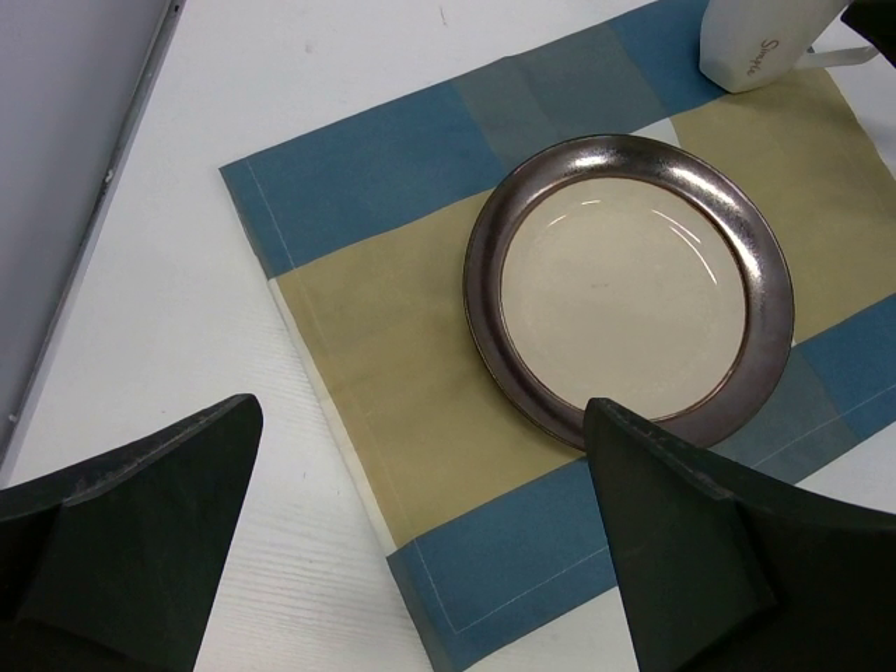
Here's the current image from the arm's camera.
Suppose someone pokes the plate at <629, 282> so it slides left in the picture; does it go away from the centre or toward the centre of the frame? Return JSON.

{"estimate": "toward the centre"}

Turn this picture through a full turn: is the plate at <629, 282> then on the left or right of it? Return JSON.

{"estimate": "right"}

